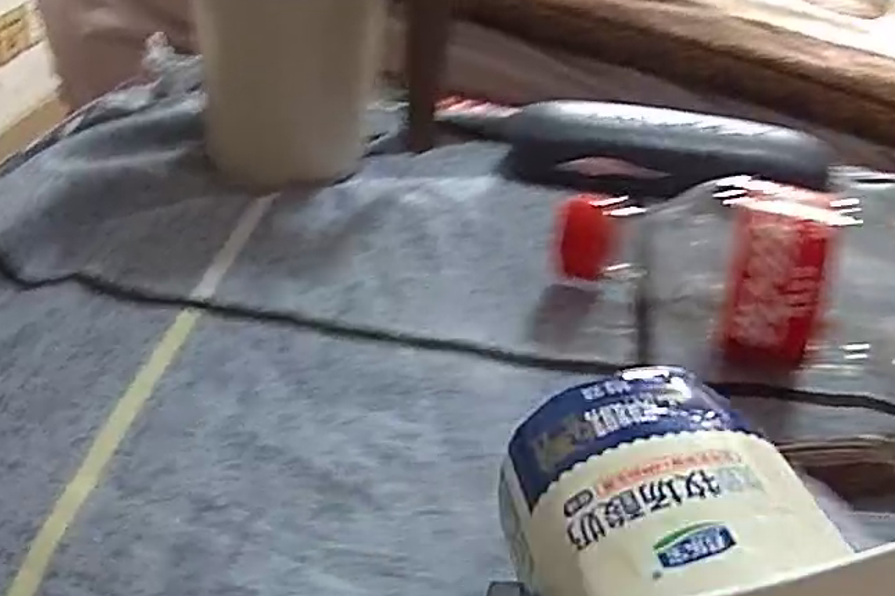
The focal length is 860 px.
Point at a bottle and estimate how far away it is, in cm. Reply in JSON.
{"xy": [833, 255], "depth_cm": 25.5}
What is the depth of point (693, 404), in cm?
13.4
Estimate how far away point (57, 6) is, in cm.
58.9
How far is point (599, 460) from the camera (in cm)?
12.4
